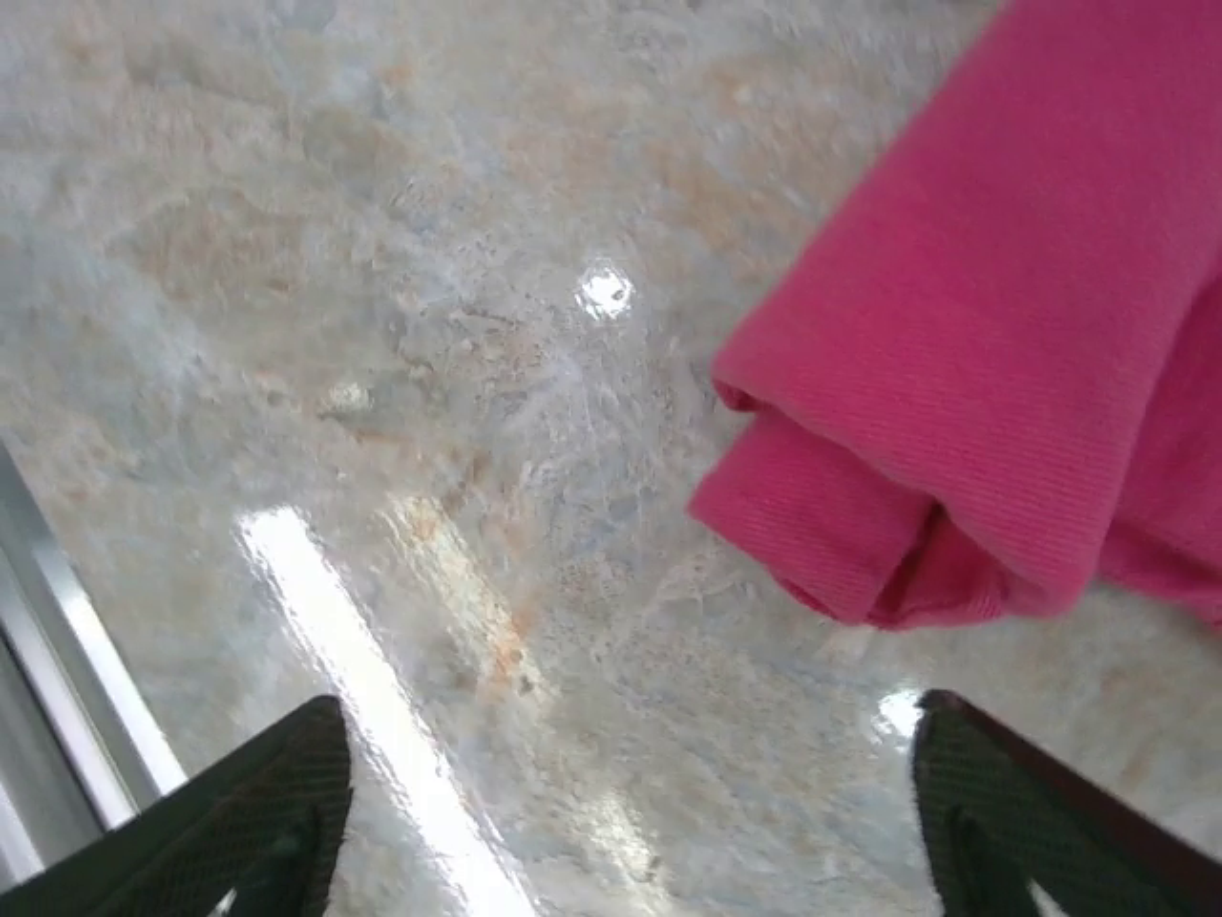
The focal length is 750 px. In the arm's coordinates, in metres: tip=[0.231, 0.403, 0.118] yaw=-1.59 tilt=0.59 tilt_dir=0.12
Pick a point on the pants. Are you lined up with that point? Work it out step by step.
Pants: at (993, 381)
Spot straight below the gripper: (668, 644)
Gap right in the picture ~ 0.059 m
Gap up in the picture ~ 0.051 m
Picture right, in the arm's axes = (cos(yaw), sin(yaw)) = (cos(-1.59), sin(-1.59)) = (-0.019, -1.000)
Picture up, in the arm's axes = (-sin(yaw), cos(yaw)) = (1.000, -0.019)
Move = gap right * picture right + gap up * picture up = 0.059 * (-0.019, -1.000) + 0.051 * (1.000, -0.019) = (0.050, -0.060) m
Goal = tip + move = (0.231, 0.403) + (0.050, -0.060) = (0.281, 0.343) m
Distance to move = sqrt(0.050**2 + (-0.060)**2) = 0.078 m
Lined up (within 0.02 m)? 0.078 >= 0.02, so no
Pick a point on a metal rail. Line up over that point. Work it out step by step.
Metal rail: at (58, 707)
Spot straight below the gripper: (668, 644)
Gap right in the picture ~ -0.173 m
Gap up in the picture ~ -0.018 m
Picture right, in the arm's axes = (cos(yaw), sin(yaw)) = (cos(-1.59), sin(-1.59)) = (-0.019, -1.000)
Picture up, in the arm's axes = (-sin(yaw), cos(yaw)) = (1.000, -0.019)
Move = gap right * picture right + gap up * picture up = -0.173 * (-0.019, -1.000) + (-0.018) * (1.000, -0.019) = (-0.015, 0.173) m
Goal = tip + move = (0.231, 0.403) + (-0.015, 0.173) = (0.216, 0.576) m
Distance to move = sqrt((-0.015)**2 + 0.173**2) = 0.174 m
Lined up before moving (within 0.02 m)? 0.174 >= 0.02, so no
